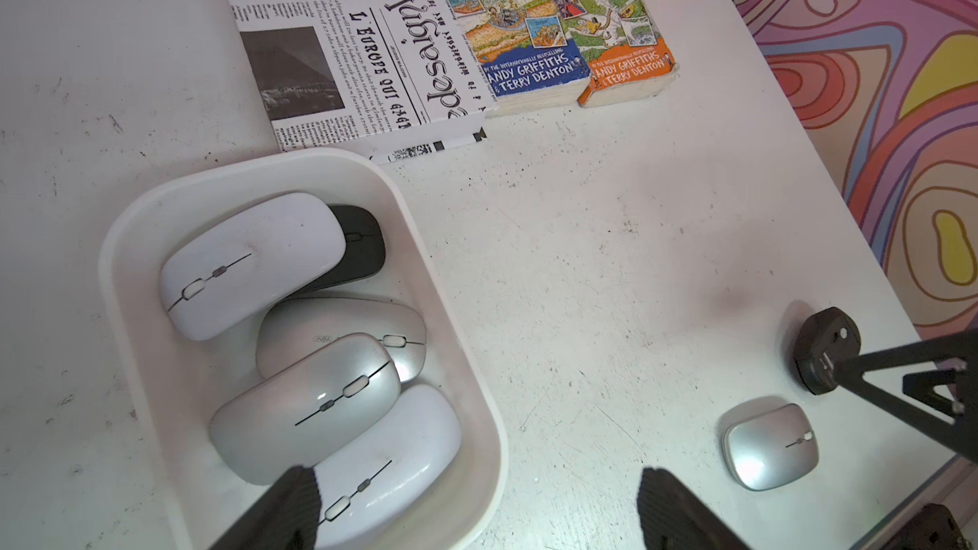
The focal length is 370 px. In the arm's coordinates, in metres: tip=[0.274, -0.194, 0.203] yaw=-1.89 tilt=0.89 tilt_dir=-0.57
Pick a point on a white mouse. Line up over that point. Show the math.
White mouse: pixel (372, 478)
Going straight down, the gripper lands at: (414, 459)
Error right in the picture ≈ -0.025 m
Error up in the picture ≈ -0.010 m
Picture right, in the arm's axes = (cos(yaw), sin(yaw)) = (cos(-1.89), sin(-1.89)) = (-0.314, -0.949)
Picture up, in the arm's axes = (-sin(yaw), cos(yaw)) = (0.949, -0.314)
Move = error right × picture right + error up × picture up = -0.025 × (-0.314, -0.949) + (-0.010) × (0.949, -0.314) = (-0.002, 0.027) m
Goal = tip + move = (0.274, -0.194) + (-0.002, 0.027) = (0.272, -0.167) m
Distance to move = √((-0.002)² + 0.027²) = 0.027 m
Lined up before moving (within 0.02 m)? 0.027 ≥ 0.02, so no
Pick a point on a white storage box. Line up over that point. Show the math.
White storage box: pixel (184, 376)
Going straight down, the gripper lands at: (414, 459)
Error right in the picture ≈ -0.145 m
Error up in the picture ≈ 0.046 m
Picture right, in the arm's axes = (cos(yaw), sin(yaw)) = (cos(-1.89), sin(-1.89)) = (-0.314, -0.949)
Picture up, in the arm's axes = (-sin(yaw), cos(yaw)) = (0.949, -0.314)
Move = error right × picture right + error up × picture up = -0.145 × (-0.314, -0.949) + 0.046 × (0.949, -0.314) = (0.089, 0.123) m
Goal = tip + move = (0.274, -0.194) + (0.089, 0.123) = (0.363, -0.071) m
Distance to move = √(0.089² + 0.123²) = 0.152 m
Lined up before moving (within 0.02 m)? 0.152 ≥ 0.02, so no
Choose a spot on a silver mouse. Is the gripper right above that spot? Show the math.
Silver mouse: pixel (768, 445)
Going straight down, the gripper lands at: (414, 459)
Error right in the picture ≈ 0.313 m
Error up in the picture ≈ 0.006 m
Picture right, in the arm's axes = (cos(yaw), sin(yaw)) = (cos(-1.89), sin(-1.89)) = (-0.314, -0.949)
Picture up, in the arm's axes = (-sin(yaw), cos(yaw)) = (0.949, -0.314)
Move = error right × picture right + error up × picture up = 0.313 × (-0.314, -0.949) + 0.006 × (0.949, -0.314) = (-0.093, -0.299) m
Goal = tip + move = (0.274, -0.194) + (-0.093, -0.299) = (0.181, -0.493) m
Distance to move = √((-0.093)² + (-0.299)²) = 0.313 m
Lined up (within 0.02 m)? 0.313 ≥ 0.02, so no
